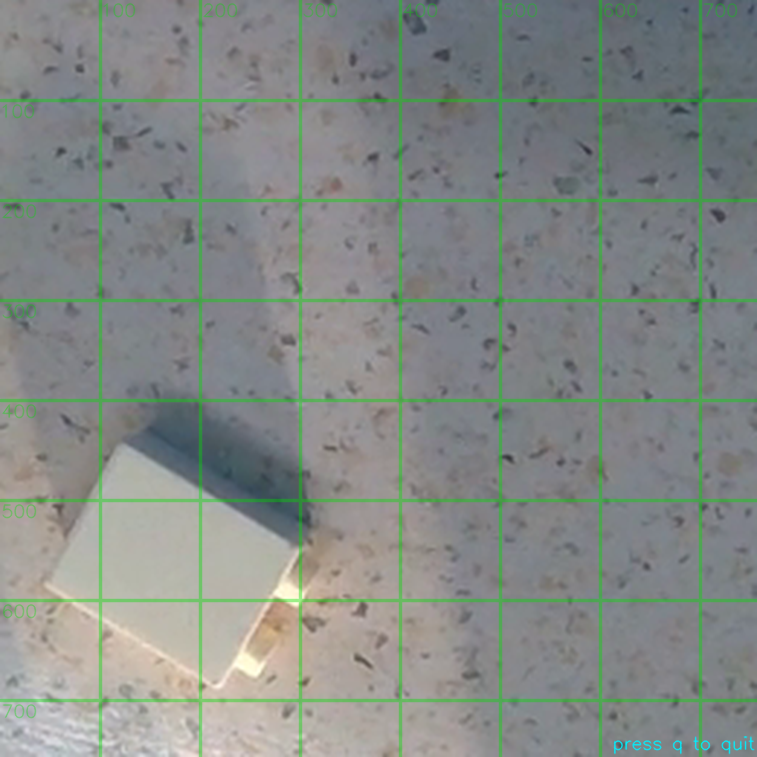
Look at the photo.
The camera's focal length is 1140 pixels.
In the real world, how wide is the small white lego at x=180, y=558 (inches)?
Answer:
about 1.5 in
